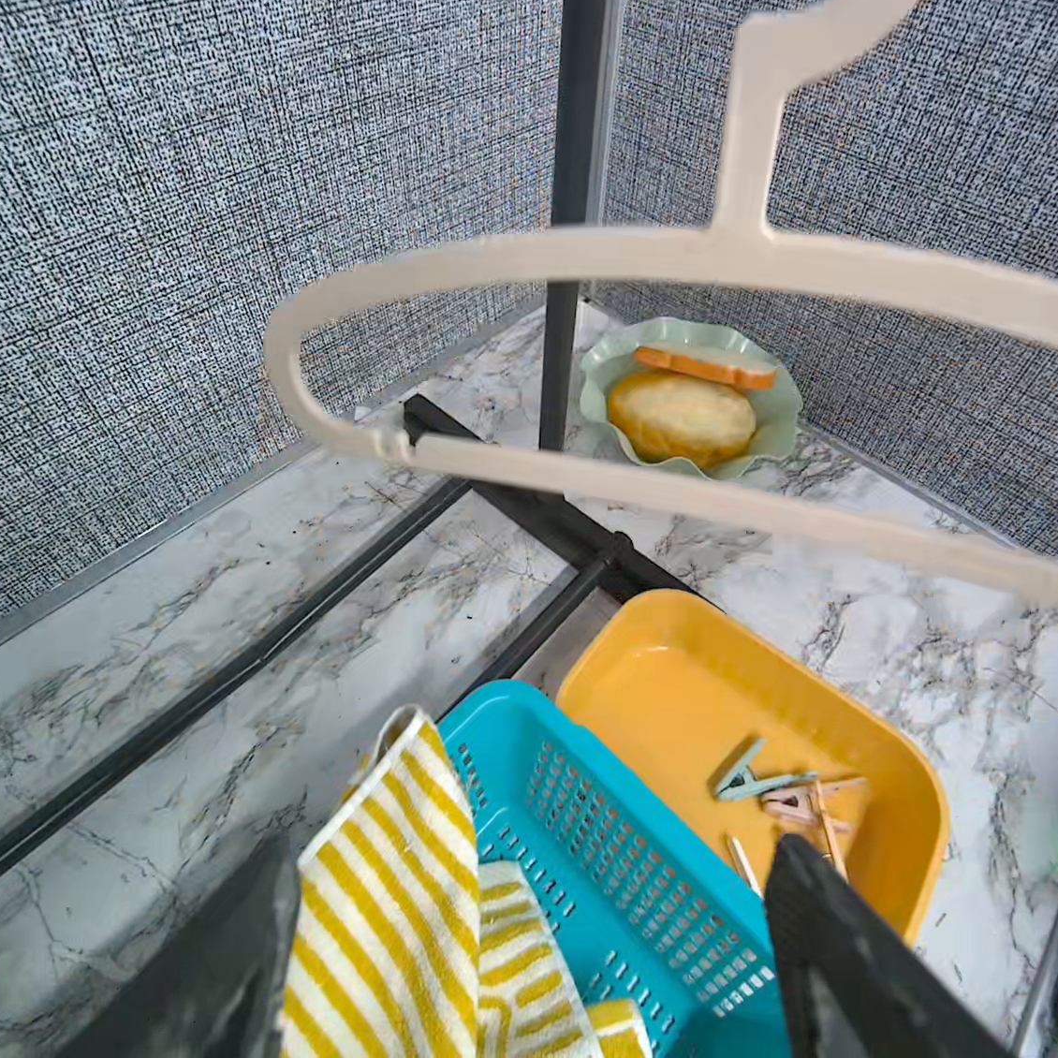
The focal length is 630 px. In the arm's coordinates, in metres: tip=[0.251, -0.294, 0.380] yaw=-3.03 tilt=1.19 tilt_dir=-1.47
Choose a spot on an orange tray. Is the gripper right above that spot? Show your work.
Orange tray: at (681, 685)
Where the gripper would land: (501, 1027)
Gap right in the picture ≈ 0.140 m
Gap up in the picture ≈ 0.205 m
Picture right, in the arm's axes = (cos(yaw), sin(yaw)) = (cos(-3.03), sin(-3.03)) = (-0.994, -0.111)
Picture up, in the arm's axes = (-sin(yaw), cos(yaw)) = (0.111, -0.994)
Move = gap right × picture right + gap up × picture up = 0.140 × (-0.994, -0.111) + 0.205 × (0.111, -0.994) = (-0.116, -0.219) m
Target = tip + move = (0.251, -0.294) + (-0.116, -0.219) = (0.135, -0.513) m
Distance to move = √((-0.116)² + (-0.219)²) = 0.248 m
Lined up (within 0.02 m)? 0.248 ≥ 0.02, so no
